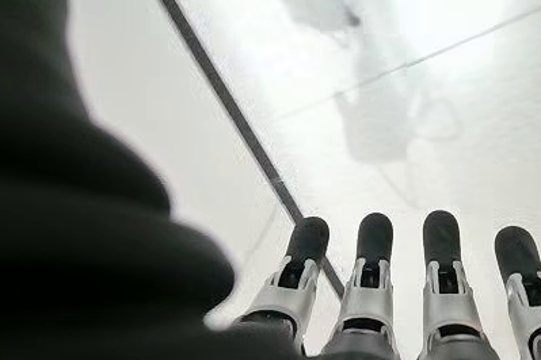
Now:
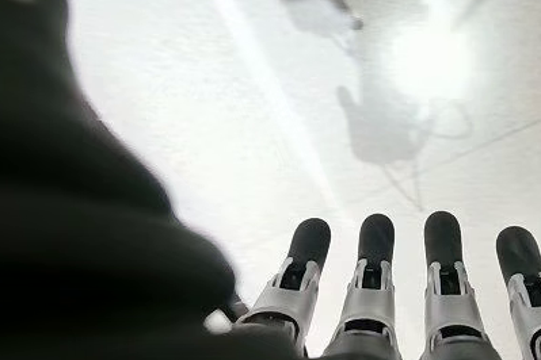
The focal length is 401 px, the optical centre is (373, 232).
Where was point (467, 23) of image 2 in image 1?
out of view
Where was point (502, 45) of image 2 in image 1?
out of view
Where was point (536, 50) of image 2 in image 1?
out of view
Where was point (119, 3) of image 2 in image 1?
out of view
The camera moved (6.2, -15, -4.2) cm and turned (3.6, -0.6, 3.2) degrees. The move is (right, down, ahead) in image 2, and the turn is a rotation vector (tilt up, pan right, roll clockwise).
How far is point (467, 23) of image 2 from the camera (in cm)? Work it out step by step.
Match in image 1: out of view, so can't triangulate
Estimated depth ≈ 37.1 cm
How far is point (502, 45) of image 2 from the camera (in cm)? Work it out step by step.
Match in image 1: out of view, so can't triangulate
Estimated depth ≈ 37.9 cm
